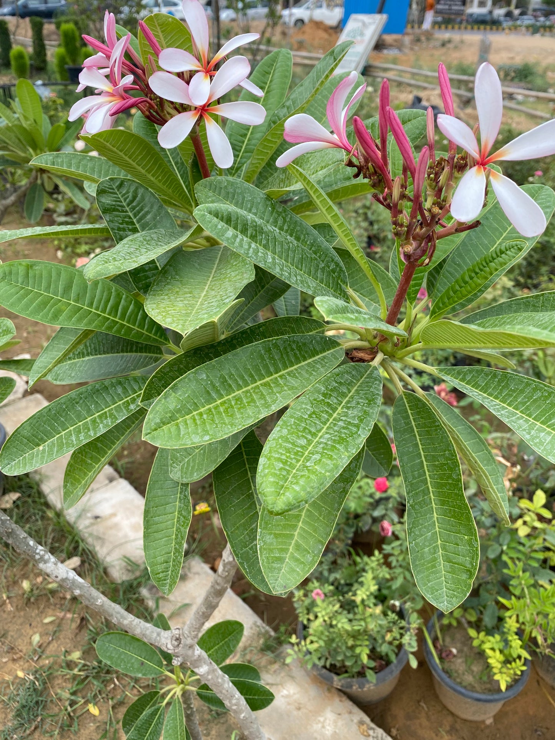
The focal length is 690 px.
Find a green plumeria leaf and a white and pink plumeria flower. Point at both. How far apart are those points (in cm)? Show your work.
Green plumeria leaf: pixel (435, 505), depth: about 72.9 cm
White and pink plumeria flower: pixel (206, 109), depth: about 68.6 cm
Difference in the image plane: about 46.4 cm
Depth difference = 72.9 - 68.6 = 4.3 cm
Distance = sqrt(difference in the image plane^2 + depth difference^2) = sqrt(46.4^2 + 4.3^2) = 46.6 cm
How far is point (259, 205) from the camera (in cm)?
71.9
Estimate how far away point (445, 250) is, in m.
0.817
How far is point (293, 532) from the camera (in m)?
0.700
